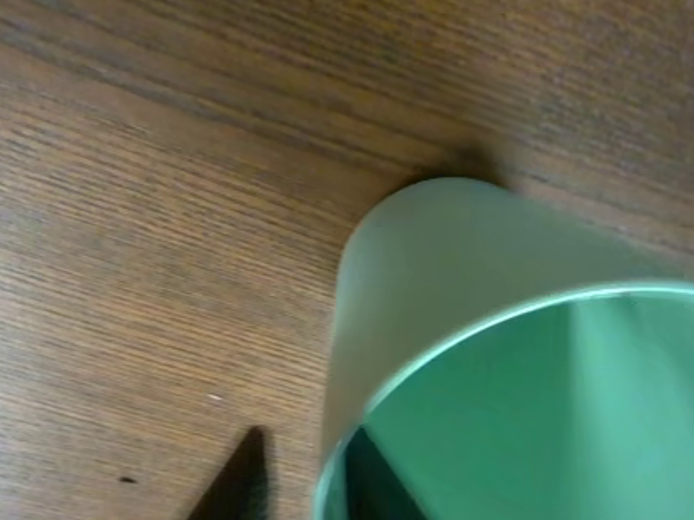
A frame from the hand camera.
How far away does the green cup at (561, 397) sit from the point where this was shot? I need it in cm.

Depth: 13.5 cm.

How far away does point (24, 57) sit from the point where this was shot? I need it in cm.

Depth: 12.7 cm.

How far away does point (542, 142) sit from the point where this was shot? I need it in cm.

Depth: 14.9 cm.

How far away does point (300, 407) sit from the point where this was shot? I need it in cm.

Depth: 17.6 cm.

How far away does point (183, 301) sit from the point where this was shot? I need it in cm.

Depth: 15.7 cm.

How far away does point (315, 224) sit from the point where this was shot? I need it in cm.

Depth: 15.2 cm.

